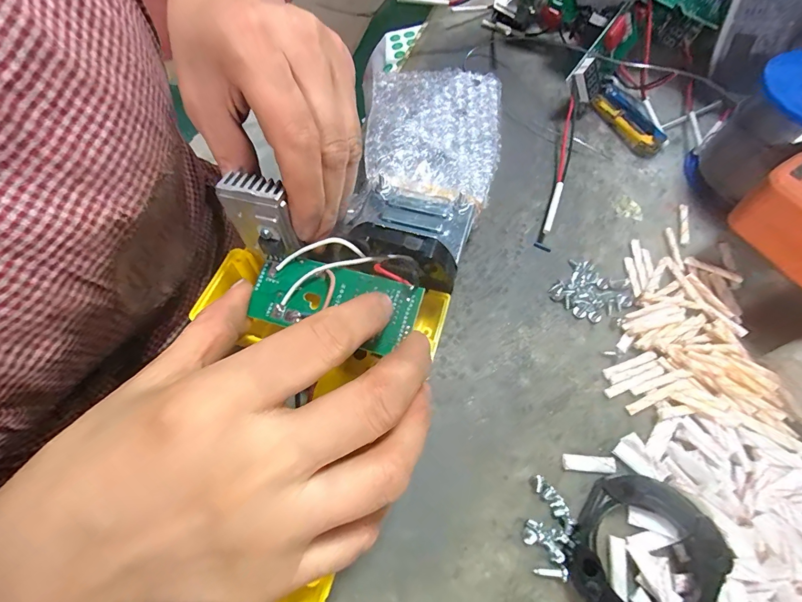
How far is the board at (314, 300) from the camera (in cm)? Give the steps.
Edges: (257, 278), (413, 325)
Physical span ~ 7.4 cm
Apparent span = sqrt((413 - 257)**2 + (325 - 278)**2) = 163 px
Focal length ~ 370 px
Distance = focal length * physical span / apparent span = 370 * 7.4 / 163 = 16.8 cm
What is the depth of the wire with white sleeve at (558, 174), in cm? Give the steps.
Edges: (575, 99), (540, 248)
Physical span ~ 9.9 cm
Apparent span = sqrt((575 - 540)**2 + (248 - 99)**2) = 153 px
Distance = focal length * physical span / apparent span = 370 * 9.9 / 153 = 23.9 cm
